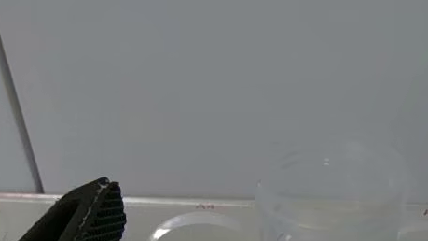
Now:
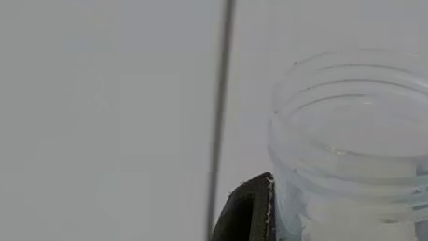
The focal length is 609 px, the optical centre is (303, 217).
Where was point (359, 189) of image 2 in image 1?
moved
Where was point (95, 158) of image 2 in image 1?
out of view
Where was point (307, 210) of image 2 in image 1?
moved
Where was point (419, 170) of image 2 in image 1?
moved
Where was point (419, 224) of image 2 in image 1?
moved
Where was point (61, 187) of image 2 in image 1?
out of view
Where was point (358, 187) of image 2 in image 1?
moved
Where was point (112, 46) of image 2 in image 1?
out of view
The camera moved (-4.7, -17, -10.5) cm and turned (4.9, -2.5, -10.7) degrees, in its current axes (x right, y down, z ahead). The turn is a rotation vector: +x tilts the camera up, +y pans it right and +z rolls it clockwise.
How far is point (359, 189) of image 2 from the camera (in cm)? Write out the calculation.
Match in image 1: it moved, so can't triangulate
Estimated depth ≈ 8.8 cm
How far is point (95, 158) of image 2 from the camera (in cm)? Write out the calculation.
Match in image 1: out of view, so can't triangulate
Estimated depth ≈ 31.3 cm
